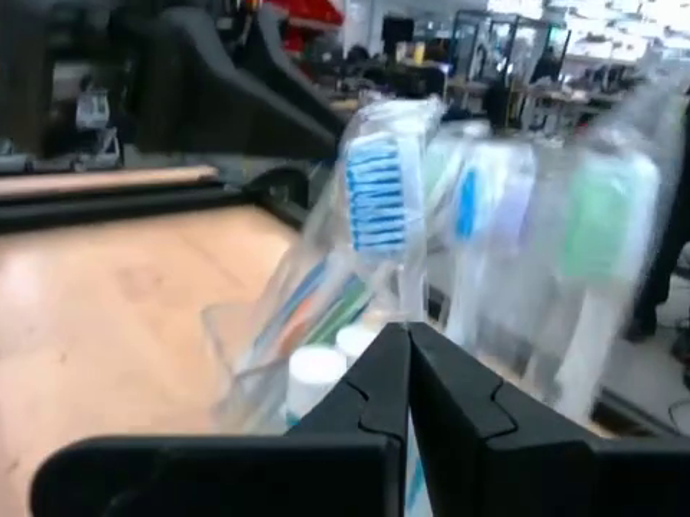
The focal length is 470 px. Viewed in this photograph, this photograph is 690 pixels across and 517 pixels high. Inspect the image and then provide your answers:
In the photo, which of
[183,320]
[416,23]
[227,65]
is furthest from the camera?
[416,23]

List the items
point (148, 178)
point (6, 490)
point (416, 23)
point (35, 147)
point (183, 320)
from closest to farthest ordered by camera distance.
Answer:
point (35, 147) → point (6, 490) → point (183, 320) → point (148, 178) → point (416, 23)

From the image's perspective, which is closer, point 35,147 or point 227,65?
point 35,147

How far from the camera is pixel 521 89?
432.8 cm

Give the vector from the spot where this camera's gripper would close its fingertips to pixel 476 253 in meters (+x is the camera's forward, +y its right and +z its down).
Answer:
(0.052, 0.032, -0.021)

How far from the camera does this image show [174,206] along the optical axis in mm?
554

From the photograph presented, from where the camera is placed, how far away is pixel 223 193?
1.947 feet

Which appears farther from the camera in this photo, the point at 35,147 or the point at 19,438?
the point at 19,438

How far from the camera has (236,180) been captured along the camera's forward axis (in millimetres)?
627

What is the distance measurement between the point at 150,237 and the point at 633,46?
480.9 cm

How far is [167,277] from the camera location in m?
0.42

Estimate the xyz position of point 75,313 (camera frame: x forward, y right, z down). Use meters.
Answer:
(0.352, -0.201, 0.041)

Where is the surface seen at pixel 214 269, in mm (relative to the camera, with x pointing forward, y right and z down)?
(441, -122, 10)

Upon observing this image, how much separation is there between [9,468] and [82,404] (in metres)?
0.05

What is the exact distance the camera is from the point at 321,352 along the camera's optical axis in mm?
184

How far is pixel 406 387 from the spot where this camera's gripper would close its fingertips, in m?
0.04

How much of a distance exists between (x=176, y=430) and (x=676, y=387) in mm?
2133

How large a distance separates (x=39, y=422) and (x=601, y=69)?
16.147 feet

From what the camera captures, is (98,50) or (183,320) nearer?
(98,50)

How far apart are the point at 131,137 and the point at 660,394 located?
2.12m

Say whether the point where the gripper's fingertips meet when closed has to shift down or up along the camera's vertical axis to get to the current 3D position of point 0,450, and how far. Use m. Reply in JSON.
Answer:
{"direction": "down", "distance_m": 0.078}

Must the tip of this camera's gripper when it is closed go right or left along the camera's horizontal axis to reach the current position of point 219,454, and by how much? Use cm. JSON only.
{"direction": "left", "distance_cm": 2.4}

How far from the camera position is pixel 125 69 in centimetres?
17.9

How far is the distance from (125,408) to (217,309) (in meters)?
0.12

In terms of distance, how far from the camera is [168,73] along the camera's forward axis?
0.18 meters

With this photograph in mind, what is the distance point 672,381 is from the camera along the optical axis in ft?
6.02

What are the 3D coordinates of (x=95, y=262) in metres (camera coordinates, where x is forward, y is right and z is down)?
(0.428, -0.226, 0.003)
